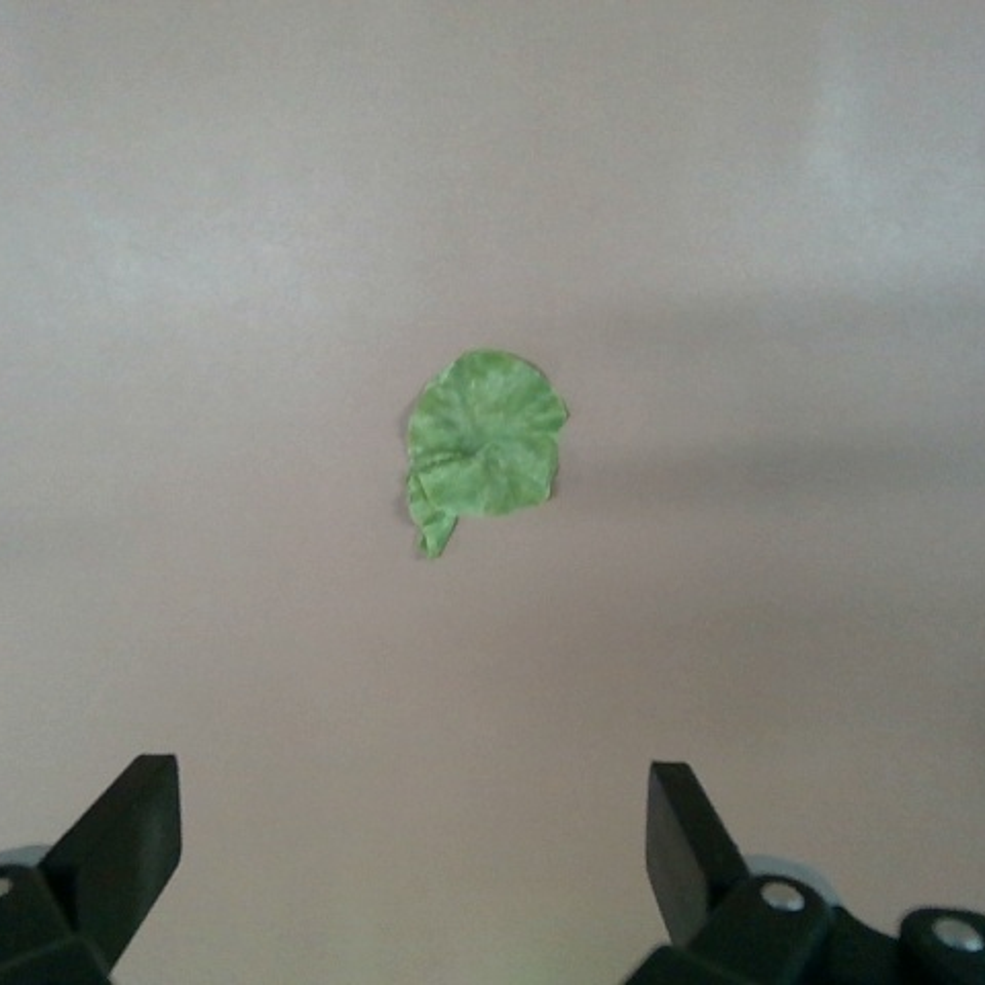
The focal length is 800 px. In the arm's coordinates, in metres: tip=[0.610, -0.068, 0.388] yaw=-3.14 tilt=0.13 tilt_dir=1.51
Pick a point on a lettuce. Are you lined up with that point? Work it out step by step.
Lettuce: pixel (483, 448)
Spot straight below the gripper: (455, 466)
Gap right in the picture ≈ 0.019 m
Gap up in the picture ≈ 0.012 m
Picture right, in the arm's axes = (cos(yaw), sin(yaw)) = (cos(-3.14), sin(-3.14)) = (-1.000, -0.002)
Picture up, in the arm's axes = (-sin(yaw), cos(yaw)) = (0.002, -1.000)
Move = gap right × picture right + gap up × picture up = 0.019 × (-1.000, -0.002) + 0.012 × (0.002, -1.000) = (-0.019, -0.012) m
Goal = tip + move = (0.610, -0.068) + (-0.019, -0.012) = (0.591, -0.080) m
Length of the move = √((-0.019)² + (-0.012)²) = 0.022 m
Lined up (within 0.02 m)? 0.022 ≥ 0.02, so no
